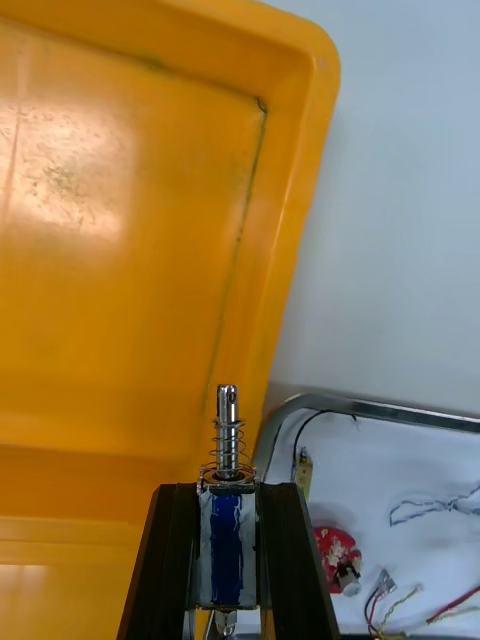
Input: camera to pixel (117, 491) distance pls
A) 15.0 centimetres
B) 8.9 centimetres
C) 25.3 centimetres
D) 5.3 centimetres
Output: C
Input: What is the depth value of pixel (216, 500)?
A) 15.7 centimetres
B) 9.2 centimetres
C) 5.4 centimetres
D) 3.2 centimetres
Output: B
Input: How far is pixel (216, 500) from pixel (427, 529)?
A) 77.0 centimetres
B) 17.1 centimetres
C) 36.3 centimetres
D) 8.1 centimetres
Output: C
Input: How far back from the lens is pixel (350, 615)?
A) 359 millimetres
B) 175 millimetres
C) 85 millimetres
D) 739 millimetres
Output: A
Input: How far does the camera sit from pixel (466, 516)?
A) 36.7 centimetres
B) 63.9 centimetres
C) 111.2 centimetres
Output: A
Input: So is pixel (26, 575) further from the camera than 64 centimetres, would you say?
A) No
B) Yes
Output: A
